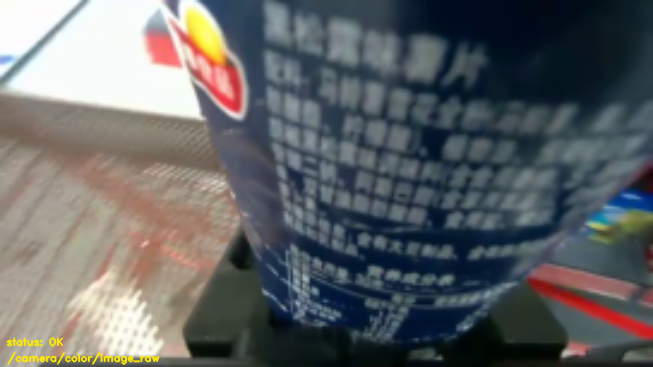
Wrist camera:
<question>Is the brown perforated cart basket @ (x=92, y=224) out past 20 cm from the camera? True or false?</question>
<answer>True.</answer>
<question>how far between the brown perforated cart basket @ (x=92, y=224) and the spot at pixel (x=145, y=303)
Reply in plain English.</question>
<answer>Taking depth into account, the brown perforated cart basket @ (x=92, y=224) and the spot at pixel (x=145, y=303) are 12.6 cm apart.</answer>
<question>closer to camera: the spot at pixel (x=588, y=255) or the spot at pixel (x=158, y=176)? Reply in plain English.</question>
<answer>Of the spot at pixel (x=588, y=255) and the spot at pixel (x=158, y=176), nearest the camera position is the spot at pixel (x=158, y=176).</answer>
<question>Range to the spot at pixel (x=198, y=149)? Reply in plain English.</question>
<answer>Judging by eye, the spot at pixel (x=198, y=149) is 43.1 cm from the camera.</answer>
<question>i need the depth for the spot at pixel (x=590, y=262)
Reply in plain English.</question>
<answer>In camera coordinates, the spot at pixel (x=590, y=262) has a depth of 71.0 cm.</answer>
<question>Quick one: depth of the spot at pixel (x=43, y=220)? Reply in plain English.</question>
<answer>The z-distance from the camera to the spot at pixel (x=43, y=220) is 41.4 cm.</answer>
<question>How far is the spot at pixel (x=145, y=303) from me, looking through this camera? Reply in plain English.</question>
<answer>Seen from the camera, the spot at pixel (x=145, y=303) lies at a depth of 37.7 cm.</answer>
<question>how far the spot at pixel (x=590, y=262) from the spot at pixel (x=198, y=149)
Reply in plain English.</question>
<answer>The segment joining the spot at pixel (x=590, y=262) and the spot at pixel (x=198, y=149) has a length of 80.0 cm.</answer>
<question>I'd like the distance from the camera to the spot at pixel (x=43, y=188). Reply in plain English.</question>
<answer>The spot at pixel (x=43, y=188) appears at a camera distance of 43.0 cm.</answer>
